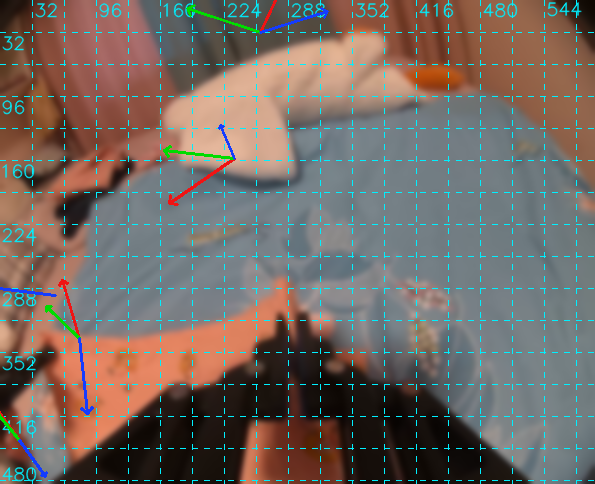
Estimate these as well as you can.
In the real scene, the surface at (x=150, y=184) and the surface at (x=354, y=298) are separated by 20in, point to point.
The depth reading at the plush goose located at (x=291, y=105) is 15in.
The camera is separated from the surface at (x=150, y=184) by 19in.
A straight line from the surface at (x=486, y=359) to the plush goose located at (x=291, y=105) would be 18in long.
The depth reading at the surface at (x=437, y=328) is 7in.
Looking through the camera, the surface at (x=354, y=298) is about 9in away.
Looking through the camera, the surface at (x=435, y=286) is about 8in away.
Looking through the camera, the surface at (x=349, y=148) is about 15in away.
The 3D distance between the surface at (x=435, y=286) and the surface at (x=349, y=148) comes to 10in.
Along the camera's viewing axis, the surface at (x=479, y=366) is 6in out.
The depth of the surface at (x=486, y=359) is 6in.
